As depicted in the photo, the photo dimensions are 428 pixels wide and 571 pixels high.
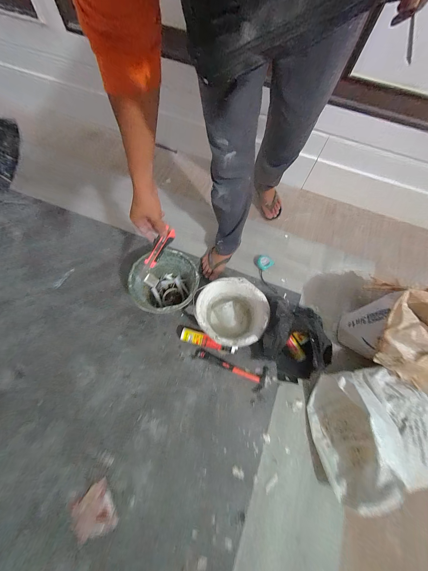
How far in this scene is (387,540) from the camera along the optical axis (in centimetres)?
67.9

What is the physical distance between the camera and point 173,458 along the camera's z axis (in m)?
0.731

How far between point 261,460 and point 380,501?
330 millimetres

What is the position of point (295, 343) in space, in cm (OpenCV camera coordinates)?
(31.3, 22.4, 85.1)

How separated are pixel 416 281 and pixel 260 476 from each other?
1085 mm

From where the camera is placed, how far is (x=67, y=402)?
78.2 centimetres

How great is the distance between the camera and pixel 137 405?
2.597 ft

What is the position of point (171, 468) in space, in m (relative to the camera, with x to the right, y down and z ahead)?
(-0.140, 0.597, 0.719)

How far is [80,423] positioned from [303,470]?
0.771m

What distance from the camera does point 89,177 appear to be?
125.8cm

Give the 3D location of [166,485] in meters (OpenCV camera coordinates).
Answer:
(-0.151, 0.635, 0.699)

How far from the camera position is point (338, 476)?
0.690 m

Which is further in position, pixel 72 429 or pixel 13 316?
pixel 13 316

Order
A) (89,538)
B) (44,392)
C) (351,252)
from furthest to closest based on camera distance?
(351,252), (44,392), (89,538)

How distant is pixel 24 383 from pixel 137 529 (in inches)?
23.61

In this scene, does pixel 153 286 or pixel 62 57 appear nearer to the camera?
pixel 153 286

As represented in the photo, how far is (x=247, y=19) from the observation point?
0.644 feet

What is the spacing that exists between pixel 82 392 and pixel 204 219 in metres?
0.907

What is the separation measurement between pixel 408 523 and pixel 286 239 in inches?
42.82

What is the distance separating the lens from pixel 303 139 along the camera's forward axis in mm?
661

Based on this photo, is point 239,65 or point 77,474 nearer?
point 239,65

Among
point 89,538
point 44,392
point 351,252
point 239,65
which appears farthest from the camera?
point 351,252

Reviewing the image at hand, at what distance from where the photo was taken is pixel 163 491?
0.692 meters
